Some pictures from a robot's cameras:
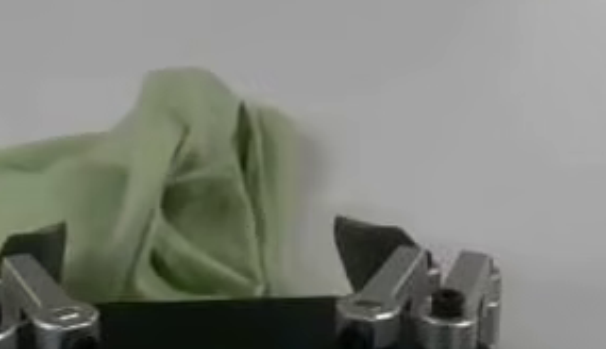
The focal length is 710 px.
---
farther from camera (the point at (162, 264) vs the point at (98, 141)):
The point at (98, 141)
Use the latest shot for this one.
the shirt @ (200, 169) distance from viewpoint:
11.5 inches
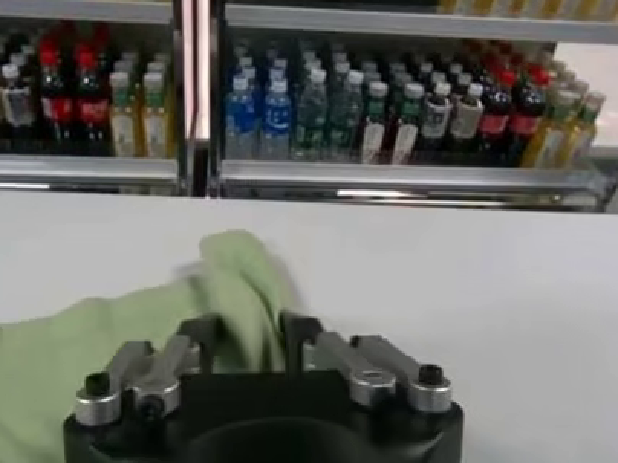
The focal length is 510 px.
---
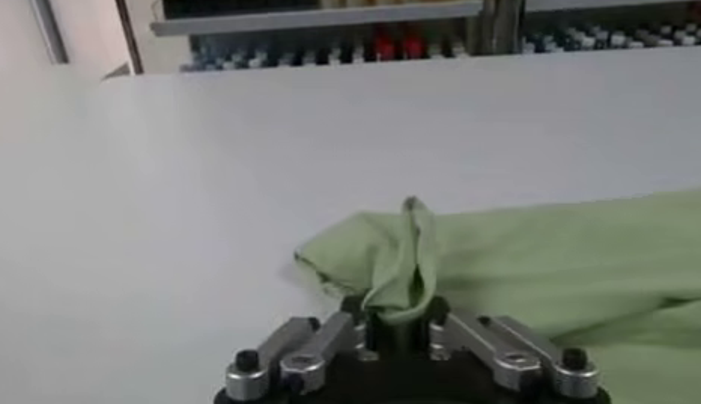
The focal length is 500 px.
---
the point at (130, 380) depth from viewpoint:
8.9 inches
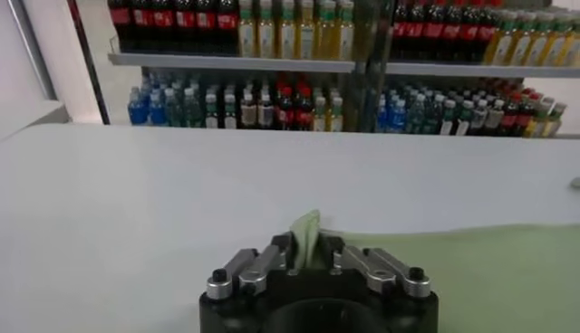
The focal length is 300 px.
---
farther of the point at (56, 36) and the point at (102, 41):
The point at (56, 36)
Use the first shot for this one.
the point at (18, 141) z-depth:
13.0 inches
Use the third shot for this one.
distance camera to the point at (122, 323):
10.1 inches
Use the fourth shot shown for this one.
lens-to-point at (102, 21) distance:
41.3 inches
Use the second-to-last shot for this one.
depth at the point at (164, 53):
59.4 inches
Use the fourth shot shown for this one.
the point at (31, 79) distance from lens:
68.2 inches
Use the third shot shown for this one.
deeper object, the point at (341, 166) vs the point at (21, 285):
The point at (341, 166)
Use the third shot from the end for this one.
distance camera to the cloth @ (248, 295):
10.0 inches
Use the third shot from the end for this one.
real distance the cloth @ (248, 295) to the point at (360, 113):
38.1 inches
